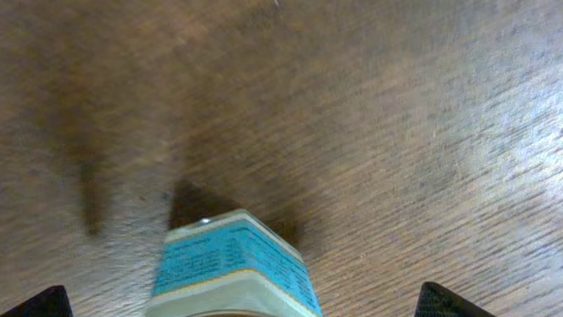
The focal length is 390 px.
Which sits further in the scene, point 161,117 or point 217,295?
point 161,117

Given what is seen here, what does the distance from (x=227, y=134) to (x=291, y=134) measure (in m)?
0.018

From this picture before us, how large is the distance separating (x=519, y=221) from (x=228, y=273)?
0.096m

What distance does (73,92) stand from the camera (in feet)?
0.317

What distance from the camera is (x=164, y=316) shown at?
73 mm

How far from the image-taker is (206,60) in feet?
0.328

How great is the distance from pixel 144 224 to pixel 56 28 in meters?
0.058

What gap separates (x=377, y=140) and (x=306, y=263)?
4.4 centimetres

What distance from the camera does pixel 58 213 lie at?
107 millimetres

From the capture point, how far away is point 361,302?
5.11 inches

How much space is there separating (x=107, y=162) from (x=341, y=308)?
89 mm

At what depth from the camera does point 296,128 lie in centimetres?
10.9

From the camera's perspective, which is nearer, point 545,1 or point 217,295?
point 217,295

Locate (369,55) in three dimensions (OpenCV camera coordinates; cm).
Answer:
(2.3, -2.7, 10.5)

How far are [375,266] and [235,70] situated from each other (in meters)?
0.076

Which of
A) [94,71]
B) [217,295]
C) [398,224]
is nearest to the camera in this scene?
[217,295]

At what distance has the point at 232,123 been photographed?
10.6cm

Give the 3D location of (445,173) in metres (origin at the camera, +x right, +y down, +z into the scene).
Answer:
(0.048, 0.004, 0.118)

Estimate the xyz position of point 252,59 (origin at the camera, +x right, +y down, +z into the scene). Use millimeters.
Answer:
(-8, -26, 101)

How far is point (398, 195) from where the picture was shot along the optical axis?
0.389 feet

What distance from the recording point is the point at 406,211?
121 mm

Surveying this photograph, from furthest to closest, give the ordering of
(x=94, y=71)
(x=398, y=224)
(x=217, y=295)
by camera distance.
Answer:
(x=398, y=224) → (x=94, y=71) → (x=217, y=295)

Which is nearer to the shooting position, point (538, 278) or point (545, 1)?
point (545, 1)
